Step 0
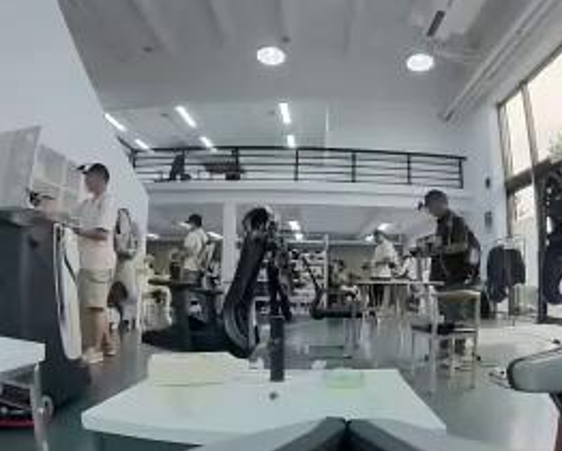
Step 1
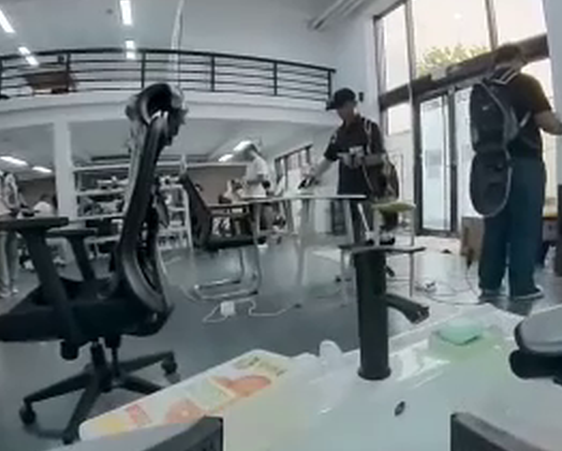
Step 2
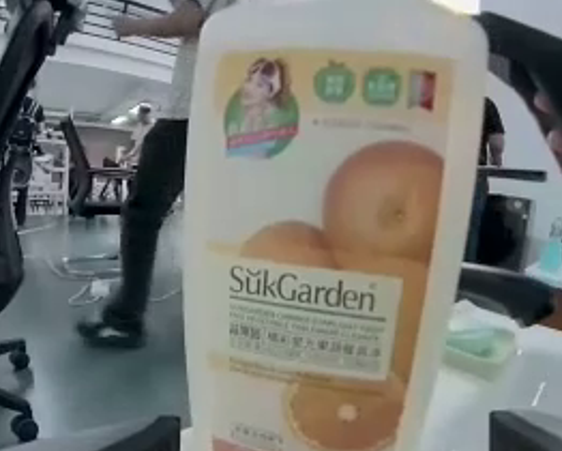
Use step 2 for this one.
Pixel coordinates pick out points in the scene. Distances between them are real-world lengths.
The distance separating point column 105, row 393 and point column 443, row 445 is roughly 1.07m.
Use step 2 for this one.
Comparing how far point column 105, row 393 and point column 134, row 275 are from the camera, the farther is point column 134, row 275.
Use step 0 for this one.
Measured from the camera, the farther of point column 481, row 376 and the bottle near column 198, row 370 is point column 481, row 376.
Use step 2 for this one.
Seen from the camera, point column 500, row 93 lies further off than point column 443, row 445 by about 2.82m.
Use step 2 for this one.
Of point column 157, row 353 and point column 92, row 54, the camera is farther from point column 92, row 54.
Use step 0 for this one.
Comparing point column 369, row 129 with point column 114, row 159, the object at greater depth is point column 369, row 129.
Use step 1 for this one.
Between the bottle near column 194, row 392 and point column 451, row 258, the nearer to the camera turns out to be the bottle near column 194, row 392.
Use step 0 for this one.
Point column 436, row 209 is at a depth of 2.69m.
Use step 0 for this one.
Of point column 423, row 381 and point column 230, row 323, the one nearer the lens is point column 230, row 323.
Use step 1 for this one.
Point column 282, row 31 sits 6.24m from the camera.
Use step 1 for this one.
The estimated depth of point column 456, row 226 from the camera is 4.53m.
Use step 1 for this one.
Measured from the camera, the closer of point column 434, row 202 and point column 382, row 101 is point column 434, row 202.
